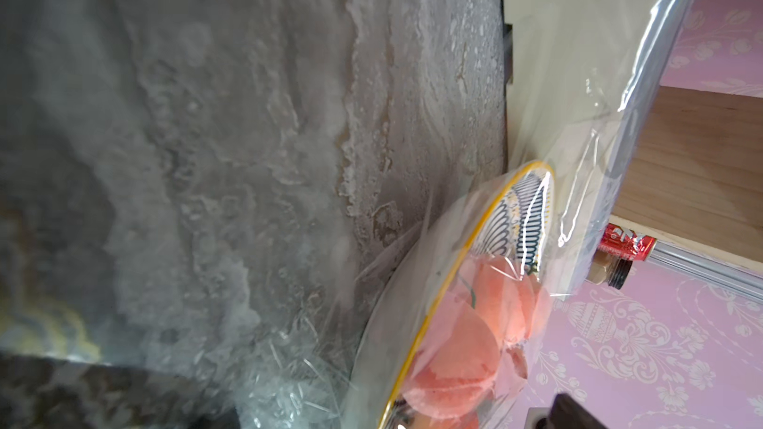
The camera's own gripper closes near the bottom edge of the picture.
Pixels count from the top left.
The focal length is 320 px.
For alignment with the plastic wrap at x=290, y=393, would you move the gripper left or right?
left
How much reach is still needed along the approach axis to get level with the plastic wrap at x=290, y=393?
0.016 meters
